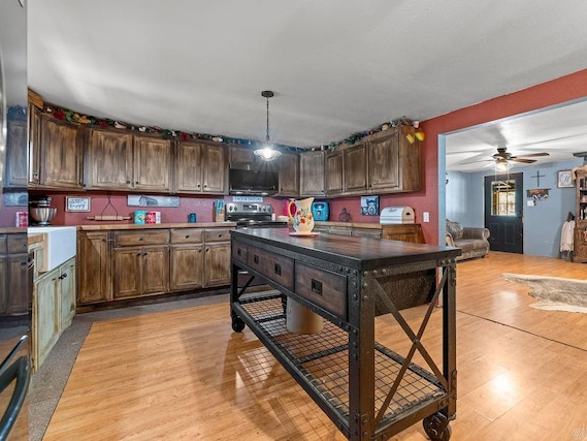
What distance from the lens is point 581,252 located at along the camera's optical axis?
5970 mm

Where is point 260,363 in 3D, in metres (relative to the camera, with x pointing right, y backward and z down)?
(-0.24, -2.20, 1.05)

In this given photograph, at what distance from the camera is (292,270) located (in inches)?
63.0

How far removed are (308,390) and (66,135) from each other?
12.2 feet

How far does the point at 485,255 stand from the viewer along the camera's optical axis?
6815mm

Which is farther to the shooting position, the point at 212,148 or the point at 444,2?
the point at 212,148

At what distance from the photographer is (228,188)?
445 centimetres

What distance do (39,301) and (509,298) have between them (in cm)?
479

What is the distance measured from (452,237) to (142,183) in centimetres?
638

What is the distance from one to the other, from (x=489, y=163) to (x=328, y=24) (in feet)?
21.9

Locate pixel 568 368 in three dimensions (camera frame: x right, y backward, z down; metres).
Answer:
(1.95, -2.00, 1.04)

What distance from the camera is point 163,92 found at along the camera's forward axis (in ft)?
9.40

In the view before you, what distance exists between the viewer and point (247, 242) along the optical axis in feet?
7.45

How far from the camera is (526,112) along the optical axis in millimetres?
2604

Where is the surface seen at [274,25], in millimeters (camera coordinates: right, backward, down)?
(-111, -1846, -1211)

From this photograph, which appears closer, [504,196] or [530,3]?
[530,3]

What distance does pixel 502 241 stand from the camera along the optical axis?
25.4ft

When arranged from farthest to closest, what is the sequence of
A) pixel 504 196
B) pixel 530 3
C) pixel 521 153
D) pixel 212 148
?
pixel 504 196, pixel 521 153, pixel 212 148, pixel 530 3

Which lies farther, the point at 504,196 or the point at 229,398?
the point at 504,196

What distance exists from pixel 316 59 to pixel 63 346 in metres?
3.05

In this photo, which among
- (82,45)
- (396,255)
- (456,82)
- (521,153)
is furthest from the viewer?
(521,153)

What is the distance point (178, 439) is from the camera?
148 centimetres

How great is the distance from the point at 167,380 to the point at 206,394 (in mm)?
336
